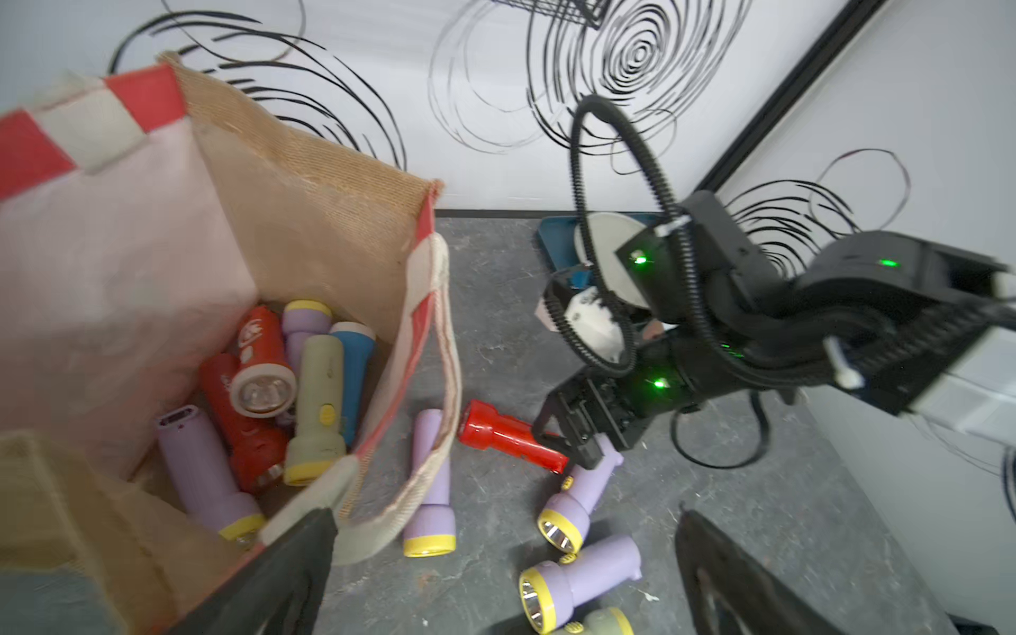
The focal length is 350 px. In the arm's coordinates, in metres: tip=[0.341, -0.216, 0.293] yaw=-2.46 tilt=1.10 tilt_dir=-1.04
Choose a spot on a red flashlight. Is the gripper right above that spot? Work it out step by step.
Red flashlight: pixel (488, 428)
Going straight down, the gripper lands at: (411, 567)
Offset right in the image ≈ 0.058 m
Offset up in the image ≈ 0.111 m
Image right, in the arm's axes = (cos(yaw), sin(yaw)) = (cos(-2.46), sin(-2.46)) = (-0.777, -0.630)
Image up, in the arm's axes = (-sin(yaw), cos(yaw)) = (0.630, -0.777)
Move = offset right * image right + offset up * image up = 0.058 * (-0.777, -0.630) + 0.111 * (0.630, -0.777) = (0.025, -0.123) m
Target = tip + move = (0.341, -0.216) + (0.025, -0.123) = (0.366, -0.339) m
Distance to move = sqrt(0.025^2 + (-0.123)^2) = 0.126 m
Lined up (within 0.02 m)? 0.126 >= 0.02, so no
